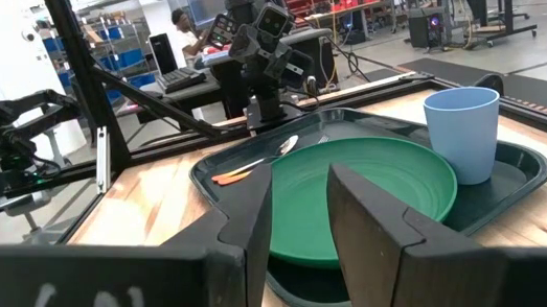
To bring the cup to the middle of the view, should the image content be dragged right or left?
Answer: left
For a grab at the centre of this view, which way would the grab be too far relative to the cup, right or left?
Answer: left
